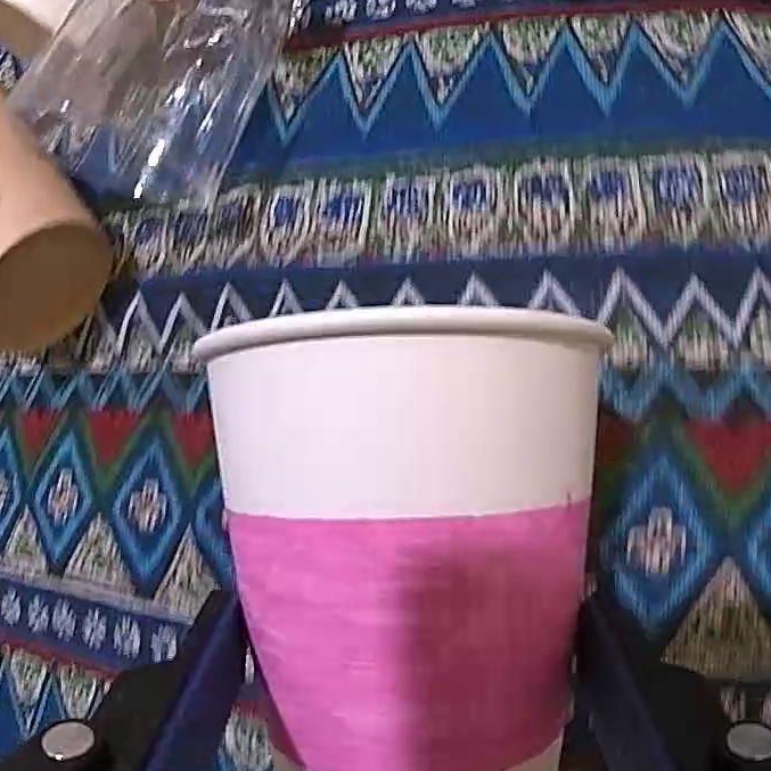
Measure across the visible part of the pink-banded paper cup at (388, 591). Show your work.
Actual size ≈ 5.6 cm
Opposite edges: (238, 591), (582, 591)
Apparent size = 582 − 238 = 344 px
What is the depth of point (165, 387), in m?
0.205
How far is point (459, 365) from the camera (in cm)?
9.3
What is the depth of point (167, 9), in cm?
16.3
